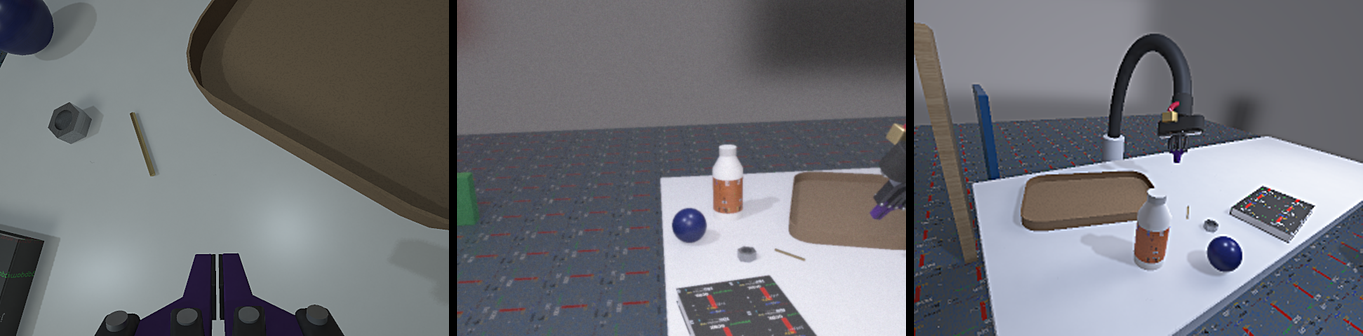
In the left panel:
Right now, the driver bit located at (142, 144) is 137 millimeters from the gripper tips.
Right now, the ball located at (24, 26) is 256 millimeters from the gripper tips.
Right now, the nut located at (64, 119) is 201 millimeters from the gripper tips.
